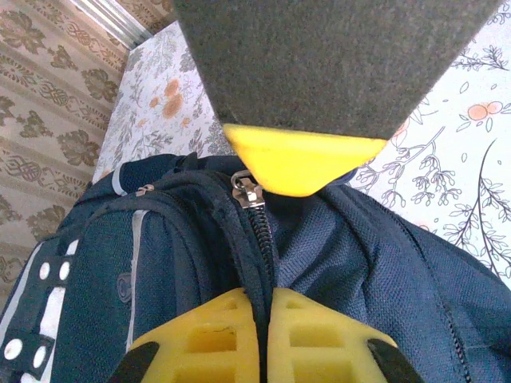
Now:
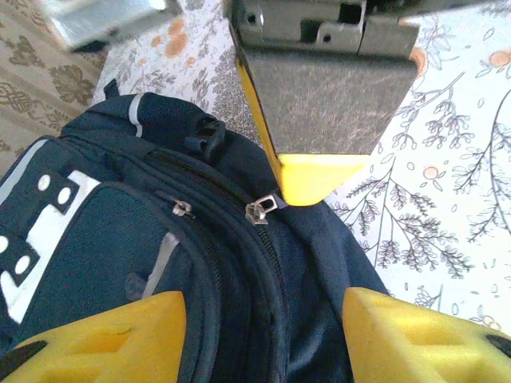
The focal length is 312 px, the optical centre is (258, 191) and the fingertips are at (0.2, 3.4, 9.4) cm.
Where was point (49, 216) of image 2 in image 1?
[56, 297]
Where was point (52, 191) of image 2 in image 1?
[54, 274]
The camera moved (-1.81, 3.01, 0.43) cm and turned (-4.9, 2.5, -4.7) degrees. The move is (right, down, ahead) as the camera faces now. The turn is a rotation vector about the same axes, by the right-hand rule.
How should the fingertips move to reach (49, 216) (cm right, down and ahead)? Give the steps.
Same point in image 1: (56, 297)
Lens distortion: small
Corrected for the turn = (56, 297) rotated by (4.9, -2.5, 4.7) degrees = (34, 253)
Disparity in y = 253 − 216 = 37 px
Pixels from centre = 253 − 191 = 62 px
Depth = (focal length × move down − pixels from centre × move ahead) / disparity = (312 × 3.01 − 62 × 0.43) / 37 = (939.12 − 26.66) / 37 = 912.46 / 37 = 24.7 cm
Right of the camera = (x − centre x) × depth / focal length = (49 − 258) × 24.7 / 312 = -16.5 cm
Down from the camera = (y − centre y) × depth / focal length = (216 − 191) × 24.7 / 312 = 2.0 cm
Offset = (right, down, depth) − fingertips = (-16.5, 2.0, 24.7) − (0.2, 3.4, 9.4) = (-16.7, -1.4, 15.3) cm
Between the fingers? no
